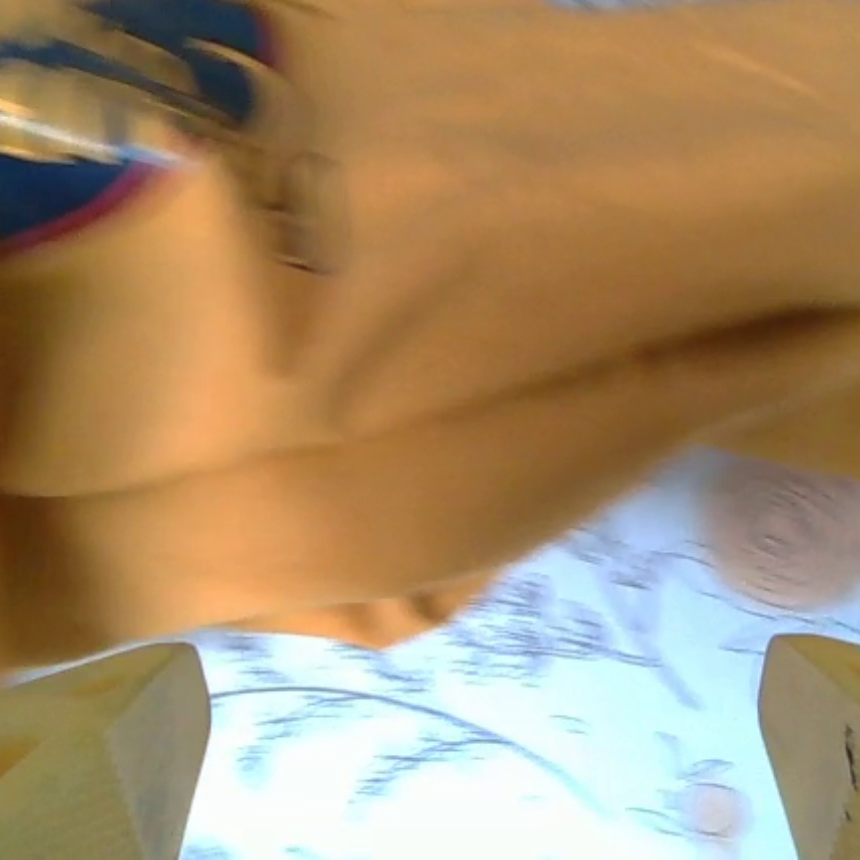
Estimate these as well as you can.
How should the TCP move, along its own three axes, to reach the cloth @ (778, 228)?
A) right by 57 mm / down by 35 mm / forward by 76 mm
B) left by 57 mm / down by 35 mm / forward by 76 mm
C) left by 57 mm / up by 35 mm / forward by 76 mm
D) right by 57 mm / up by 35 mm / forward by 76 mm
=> D
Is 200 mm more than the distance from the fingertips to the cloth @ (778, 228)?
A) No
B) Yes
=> B
